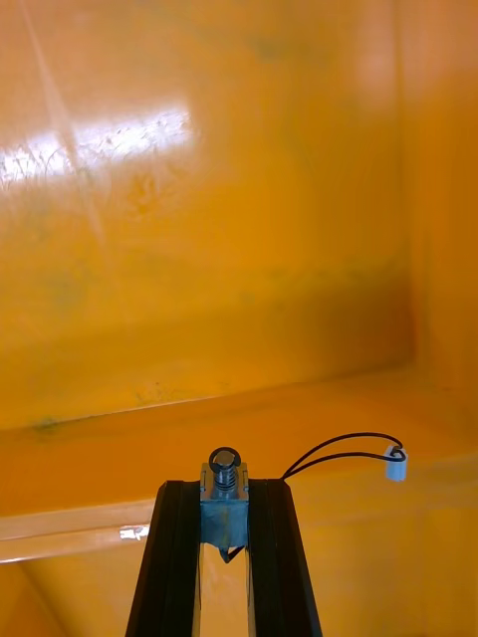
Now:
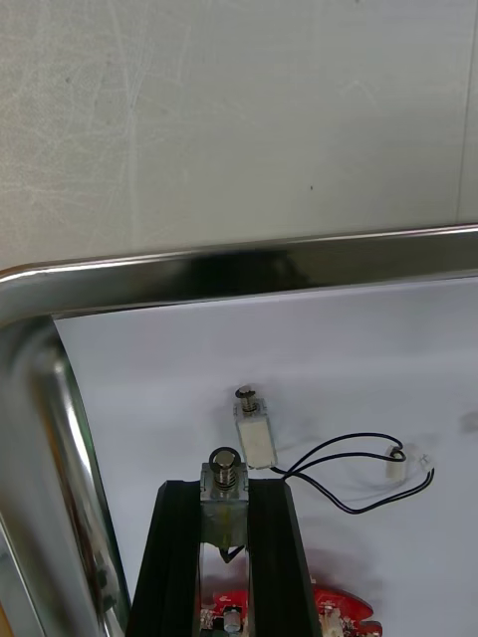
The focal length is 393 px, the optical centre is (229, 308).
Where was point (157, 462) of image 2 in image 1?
out of view
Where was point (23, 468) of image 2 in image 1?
out of view
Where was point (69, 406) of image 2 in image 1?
out of view
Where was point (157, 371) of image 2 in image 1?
out of view
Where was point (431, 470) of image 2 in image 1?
out of view
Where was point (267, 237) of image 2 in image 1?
out of view
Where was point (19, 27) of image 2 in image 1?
out of view
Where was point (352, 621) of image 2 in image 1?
out of view
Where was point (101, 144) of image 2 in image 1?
out of view
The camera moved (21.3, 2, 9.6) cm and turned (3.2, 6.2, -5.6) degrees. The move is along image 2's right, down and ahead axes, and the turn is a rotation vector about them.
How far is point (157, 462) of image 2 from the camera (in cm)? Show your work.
Same point in image 1: out of view, so can't triangulate
Depth by eye ≈ 14.1 cm
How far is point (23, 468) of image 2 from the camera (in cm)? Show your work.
Same point in image 1: out of view, so can't triangulate
Depth by eye ≈ 11.9 cm
